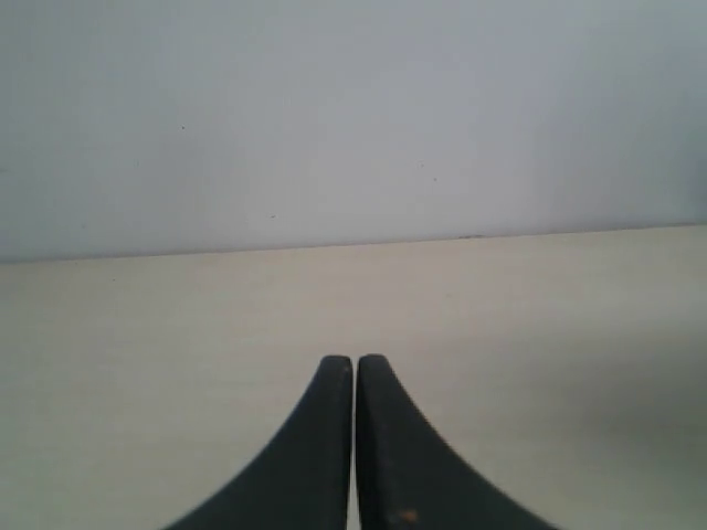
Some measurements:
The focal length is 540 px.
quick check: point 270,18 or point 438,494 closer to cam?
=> Point 438,494
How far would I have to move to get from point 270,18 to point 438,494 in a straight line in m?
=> Approximately 0.565 metres
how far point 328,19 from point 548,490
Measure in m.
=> Approximately 0.464 metres
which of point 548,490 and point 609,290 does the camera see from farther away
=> Point 609,290
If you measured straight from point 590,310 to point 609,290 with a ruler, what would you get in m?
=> Approximately 0.049 metres
